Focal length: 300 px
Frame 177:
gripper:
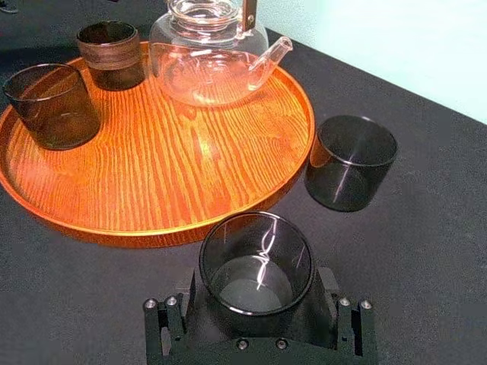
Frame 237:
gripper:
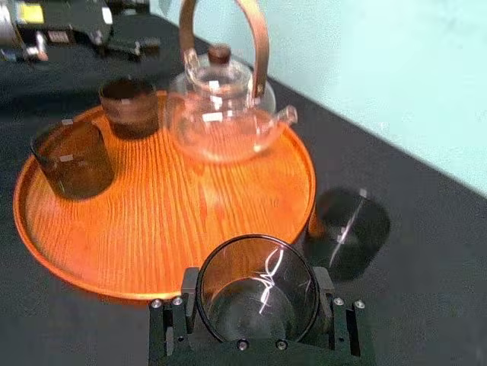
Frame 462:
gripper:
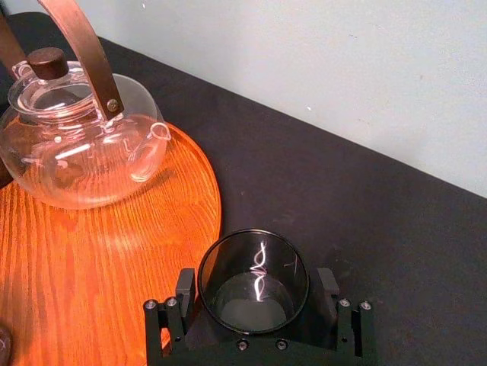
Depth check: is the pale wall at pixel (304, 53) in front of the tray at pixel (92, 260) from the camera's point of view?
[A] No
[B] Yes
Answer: [A] No
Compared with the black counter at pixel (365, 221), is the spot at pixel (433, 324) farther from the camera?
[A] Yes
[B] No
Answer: [B] No
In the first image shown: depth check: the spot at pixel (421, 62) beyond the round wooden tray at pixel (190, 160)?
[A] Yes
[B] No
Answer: [A] Yes
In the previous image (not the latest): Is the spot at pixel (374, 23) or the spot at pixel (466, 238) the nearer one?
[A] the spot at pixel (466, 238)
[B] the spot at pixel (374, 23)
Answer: [A] the spot at pixel (466, 238)
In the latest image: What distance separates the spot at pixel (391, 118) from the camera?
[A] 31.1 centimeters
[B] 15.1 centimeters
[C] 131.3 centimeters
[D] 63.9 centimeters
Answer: [A] 31.1 centimeters
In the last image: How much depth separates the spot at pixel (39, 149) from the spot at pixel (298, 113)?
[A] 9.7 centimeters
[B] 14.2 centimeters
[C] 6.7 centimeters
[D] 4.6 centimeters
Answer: [B] 14.2 centimeters
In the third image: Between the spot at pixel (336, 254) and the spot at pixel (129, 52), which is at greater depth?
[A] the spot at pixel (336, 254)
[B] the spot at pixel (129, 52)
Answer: [B] the spot at pixel (129, 52)
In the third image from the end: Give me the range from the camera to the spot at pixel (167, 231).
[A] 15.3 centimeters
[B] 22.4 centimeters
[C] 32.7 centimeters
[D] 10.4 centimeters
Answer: [B] 22.4 centimeters
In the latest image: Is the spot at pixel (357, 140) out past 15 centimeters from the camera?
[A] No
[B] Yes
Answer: [B] Yes
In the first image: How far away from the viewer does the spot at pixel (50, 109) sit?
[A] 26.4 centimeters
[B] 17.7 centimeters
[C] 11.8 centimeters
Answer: [A] 26.4 centimeters
